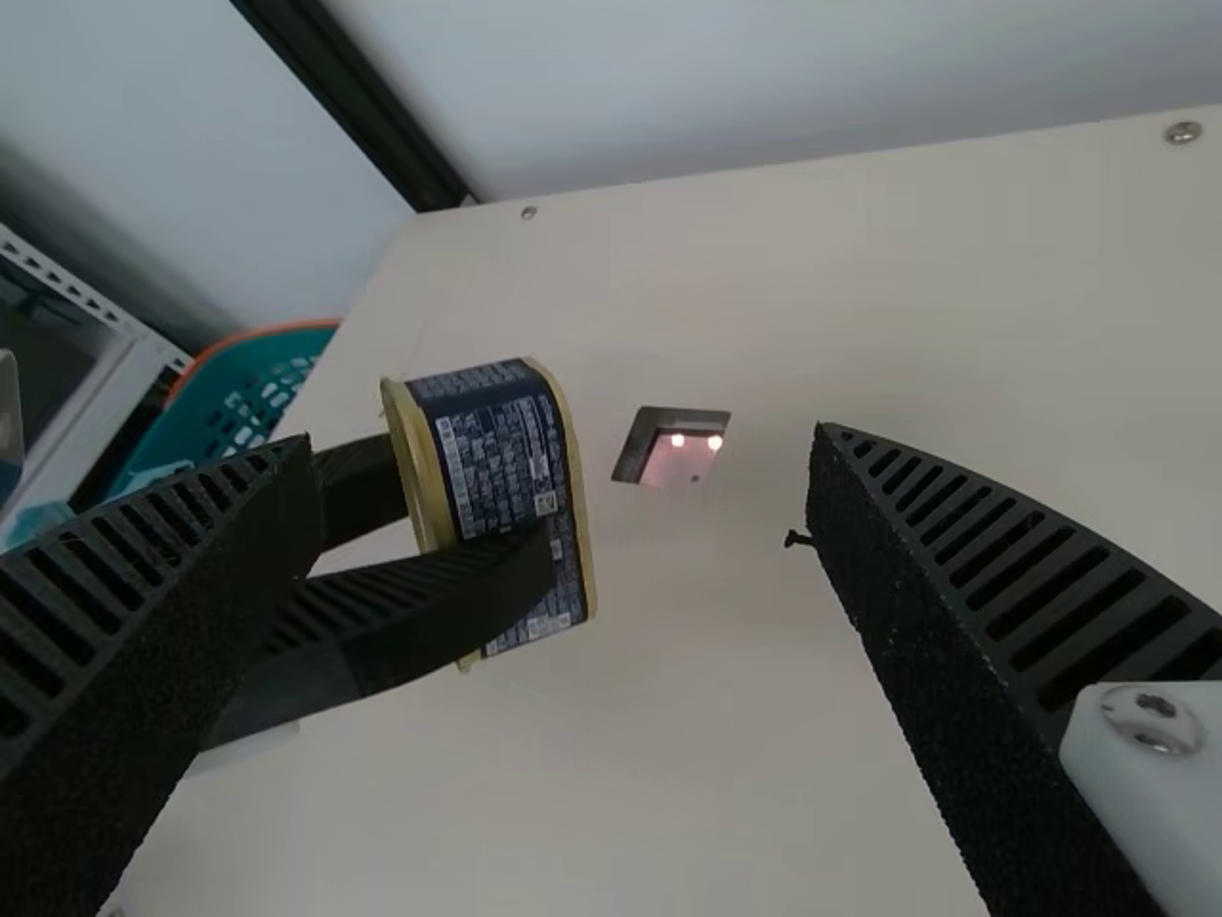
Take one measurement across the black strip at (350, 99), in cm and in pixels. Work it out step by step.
Actual size ≈ 5.3 cm
Endpoints: (333, 115), (379, 74)
Size in pixels = √((379 − 333)² + (115 − 74)²) = 62 px
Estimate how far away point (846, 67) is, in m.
0.468
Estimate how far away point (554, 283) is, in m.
0.559
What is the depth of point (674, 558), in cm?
38.7
